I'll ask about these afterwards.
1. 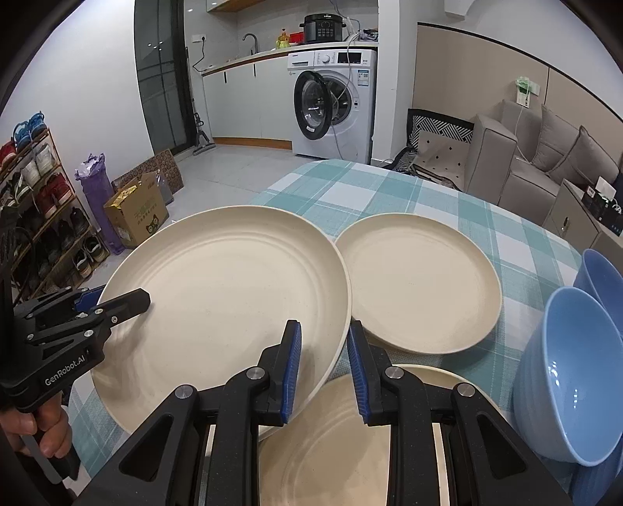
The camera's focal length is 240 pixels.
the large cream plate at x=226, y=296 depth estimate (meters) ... 0.16
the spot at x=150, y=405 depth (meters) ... 0.11
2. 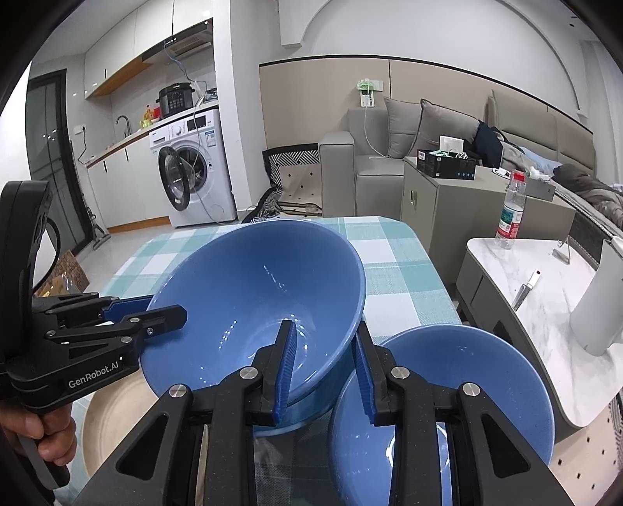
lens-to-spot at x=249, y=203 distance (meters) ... 1.60
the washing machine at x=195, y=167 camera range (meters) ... 1.37
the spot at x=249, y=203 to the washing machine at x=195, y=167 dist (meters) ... 0.48
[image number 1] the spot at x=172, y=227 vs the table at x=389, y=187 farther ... table at x=389, y=187
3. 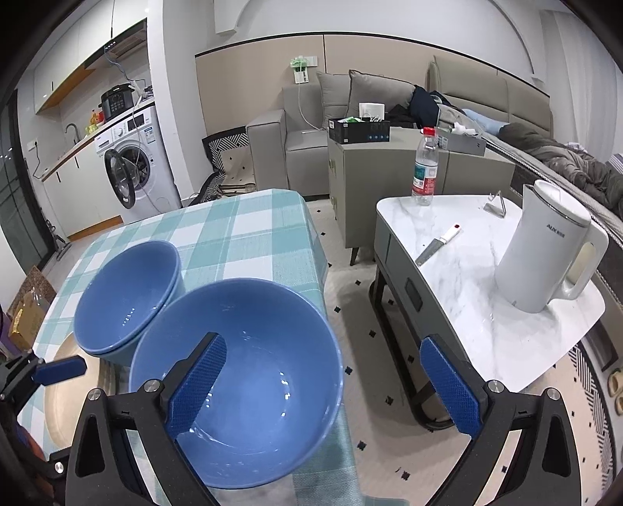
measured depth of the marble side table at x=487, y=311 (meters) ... 0.36
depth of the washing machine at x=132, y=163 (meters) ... 1.10
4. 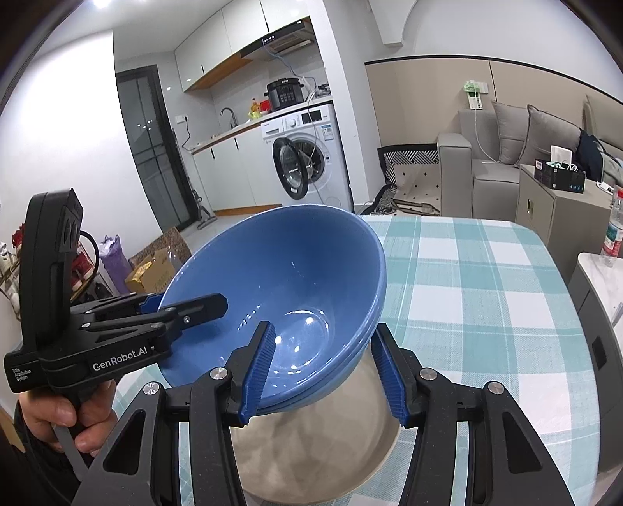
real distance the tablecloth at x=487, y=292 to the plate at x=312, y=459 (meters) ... 0.32
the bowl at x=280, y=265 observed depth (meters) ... 0.22
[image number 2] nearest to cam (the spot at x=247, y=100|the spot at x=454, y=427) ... spot at x=454, y=427
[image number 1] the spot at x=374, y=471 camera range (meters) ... 0.12
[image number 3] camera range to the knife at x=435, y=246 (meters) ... 0.49
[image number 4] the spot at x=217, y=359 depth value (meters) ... 0.17
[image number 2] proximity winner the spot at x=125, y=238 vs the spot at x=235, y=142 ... spot at x=235, y=142
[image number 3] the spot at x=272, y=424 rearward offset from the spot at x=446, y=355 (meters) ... 0.08
